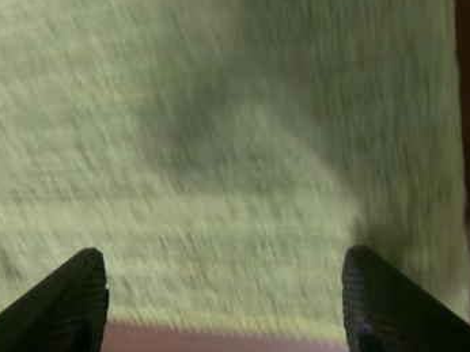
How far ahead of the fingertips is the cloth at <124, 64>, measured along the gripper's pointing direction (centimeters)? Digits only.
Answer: 3.1
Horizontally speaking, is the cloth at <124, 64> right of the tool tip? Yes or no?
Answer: no
